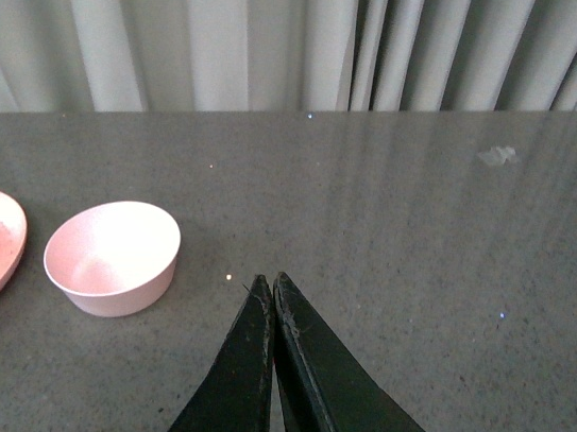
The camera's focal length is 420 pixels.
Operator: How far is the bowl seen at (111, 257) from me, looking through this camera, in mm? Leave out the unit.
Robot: 424
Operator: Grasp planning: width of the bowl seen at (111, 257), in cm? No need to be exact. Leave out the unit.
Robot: 12
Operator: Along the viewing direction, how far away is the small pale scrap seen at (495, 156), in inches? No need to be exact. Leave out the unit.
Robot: 23
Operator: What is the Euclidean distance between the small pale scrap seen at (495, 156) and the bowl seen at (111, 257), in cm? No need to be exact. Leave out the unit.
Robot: 53
